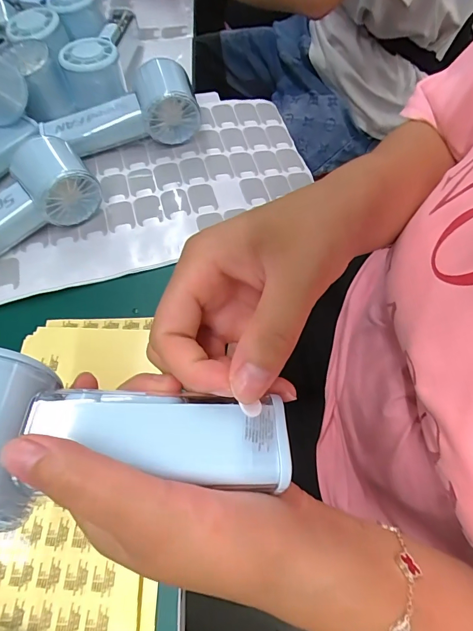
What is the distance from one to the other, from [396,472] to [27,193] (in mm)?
385

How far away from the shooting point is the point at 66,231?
343 mm

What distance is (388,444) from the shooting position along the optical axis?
322 mm

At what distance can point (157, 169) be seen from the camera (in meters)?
0.38

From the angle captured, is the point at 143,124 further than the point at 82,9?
No

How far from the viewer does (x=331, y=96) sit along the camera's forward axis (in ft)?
2.11

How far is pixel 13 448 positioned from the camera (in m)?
0.13

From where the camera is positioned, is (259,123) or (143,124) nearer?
(143,124)

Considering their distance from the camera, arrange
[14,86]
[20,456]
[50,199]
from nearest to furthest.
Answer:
[20,456]
[50,199]
[14,86]

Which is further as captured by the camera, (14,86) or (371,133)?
(371,133)

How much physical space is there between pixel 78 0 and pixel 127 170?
20.9 cm

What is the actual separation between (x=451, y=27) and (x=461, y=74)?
388mm

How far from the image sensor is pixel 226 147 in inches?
15.49

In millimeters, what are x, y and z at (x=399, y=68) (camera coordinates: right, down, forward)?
(260, -395, 607)

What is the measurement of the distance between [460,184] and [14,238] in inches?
13.34

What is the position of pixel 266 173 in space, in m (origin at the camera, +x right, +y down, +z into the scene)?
(0.031, -0.144, 0.387)

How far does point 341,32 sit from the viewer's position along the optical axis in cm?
64.0

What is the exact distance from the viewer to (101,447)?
0.14m

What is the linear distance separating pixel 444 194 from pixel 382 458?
0.728 feet

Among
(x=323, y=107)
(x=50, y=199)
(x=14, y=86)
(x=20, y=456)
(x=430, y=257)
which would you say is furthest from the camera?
(x=323, y=107)

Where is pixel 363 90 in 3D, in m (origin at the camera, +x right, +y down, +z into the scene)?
(0.212, -0.375, 0.633)

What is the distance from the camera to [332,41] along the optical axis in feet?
2.05

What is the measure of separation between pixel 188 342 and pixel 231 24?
0.92 meters
